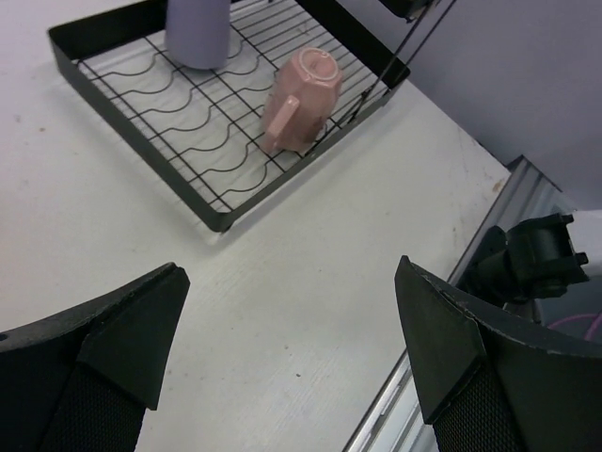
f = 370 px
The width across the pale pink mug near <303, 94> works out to 0.08 meters.
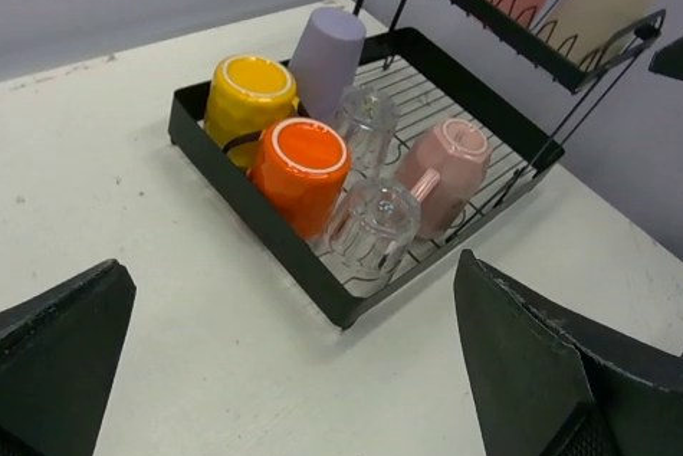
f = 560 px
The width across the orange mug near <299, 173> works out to 0.08 meters.
